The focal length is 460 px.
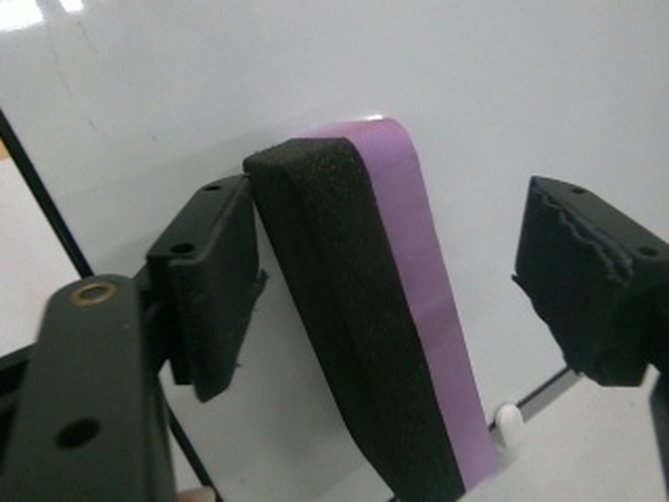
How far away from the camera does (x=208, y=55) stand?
0.124 meters

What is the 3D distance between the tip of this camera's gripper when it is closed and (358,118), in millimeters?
52

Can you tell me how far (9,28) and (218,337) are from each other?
89mm

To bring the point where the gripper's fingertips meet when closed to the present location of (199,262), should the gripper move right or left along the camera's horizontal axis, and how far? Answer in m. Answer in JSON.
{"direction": "left", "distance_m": 0.033}

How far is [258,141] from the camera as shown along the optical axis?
13.2 centimetres

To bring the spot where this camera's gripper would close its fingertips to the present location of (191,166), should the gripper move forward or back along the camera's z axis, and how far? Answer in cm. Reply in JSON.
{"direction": "forward", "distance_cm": 1.9}

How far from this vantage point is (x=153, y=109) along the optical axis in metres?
0.121

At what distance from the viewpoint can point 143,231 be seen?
124 mm

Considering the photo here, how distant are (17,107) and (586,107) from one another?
197 millimetres

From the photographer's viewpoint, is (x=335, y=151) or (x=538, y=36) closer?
(x=335, y=151)

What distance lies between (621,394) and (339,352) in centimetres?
19.2

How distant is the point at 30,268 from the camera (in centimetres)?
26.6

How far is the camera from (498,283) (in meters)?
0.182

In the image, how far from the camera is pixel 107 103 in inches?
4.59

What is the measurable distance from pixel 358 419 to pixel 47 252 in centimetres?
22.5

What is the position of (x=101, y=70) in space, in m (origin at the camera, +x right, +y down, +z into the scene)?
(-0.058, -0.045, 0.115)

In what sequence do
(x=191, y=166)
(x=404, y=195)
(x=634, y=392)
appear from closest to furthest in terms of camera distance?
(x=404, y=195) → (x=191, y=166) → (x=634, y=392)

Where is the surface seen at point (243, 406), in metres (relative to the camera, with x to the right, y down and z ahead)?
(-0.029, 0.049, 0.146)

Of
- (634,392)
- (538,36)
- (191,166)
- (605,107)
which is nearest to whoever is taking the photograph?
(191,166)

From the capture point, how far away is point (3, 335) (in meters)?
0.243

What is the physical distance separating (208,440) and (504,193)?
0.137 meters

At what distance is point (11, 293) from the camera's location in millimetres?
257

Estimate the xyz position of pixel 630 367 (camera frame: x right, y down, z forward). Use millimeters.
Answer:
(55, 22, 81)

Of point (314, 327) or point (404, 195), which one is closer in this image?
point (404, 195)

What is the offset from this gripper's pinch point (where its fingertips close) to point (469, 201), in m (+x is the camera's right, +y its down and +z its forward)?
(0.040, -0.014, 0.061)

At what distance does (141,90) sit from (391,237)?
0.245 ft

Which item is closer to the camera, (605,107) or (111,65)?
(111,65)
